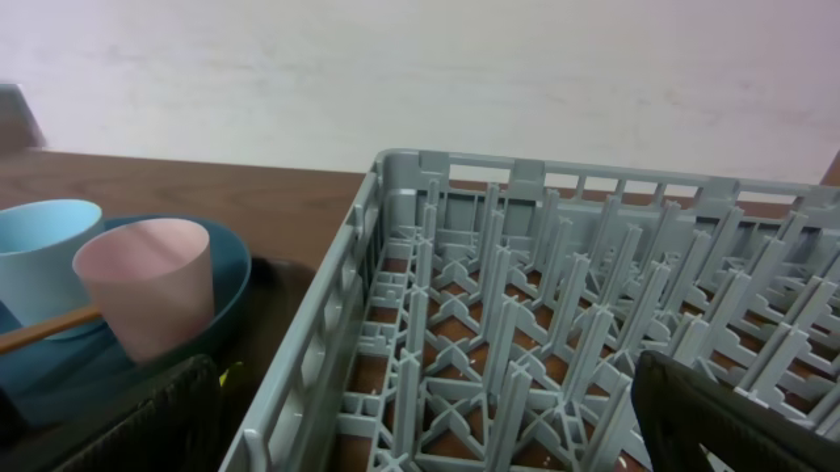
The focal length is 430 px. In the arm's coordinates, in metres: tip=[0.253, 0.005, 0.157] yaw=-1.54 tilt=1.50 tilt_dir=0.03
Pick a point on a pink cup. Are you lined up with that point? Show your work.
Pink cup: at (148, 295)
Spot straight below the gripper: below the image
Offset right in the image ≈ -0.154 m
Offset up in the image ≈ 0.130 m
Image right, in the arm's axes = (cos(yaw), sin(yaw)) = (cos(-1.54), sin(-1.54)) = (0.031, -1.000)
Image up, in the arm's axes = (-sin(yaw), cos(yaw)) = (1.000, 0.031)
Move = offset right × image right + offset up × image up = -0.154 × (0.031, -1.000) + 0.130 × (1.000, 0.031) = (0.125, 0.158) m
New position = tip + move = (0.253, 0.005) + (0.125, 0.158) = (0.378, 0.163) m
Distance to move = √(0.125² + 0.158²) = 0.201 m
Lined up (within 0.02 m)? 0.201 ≥ 0.02, so no
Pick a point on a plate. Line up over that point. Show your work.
Plate: at (238, 268)
Spot straight below the gripper: below the image
Offset right in the image ≈ -0.139 m
Offset up in the image ≈ 0.213 m
Image right, in the arm's axes = (cos(yaw), sin(yaw)) = (cos(-1.54), sin(-1.54)) = (0.031, -1.000)
Image up, in the arm's axes = (-sin(yaw), cos(yaw)) = (1.000, 0.031)
Move = offset right × image right + offset up × image up = -0.139 × (0.031, -1.000) + 0.213 × (1.000, 0.031) = (0.209, 0.146) m
New position = tip + move = (0.253, 0.005) + (0.209, 0.146) = (0.462, 0.151) m
Distance to move = √(0.209² + 0.146²) = 0.255 m
Lined up before the move (within 0.02 m)? 0.255 ≥ 0.02, so no
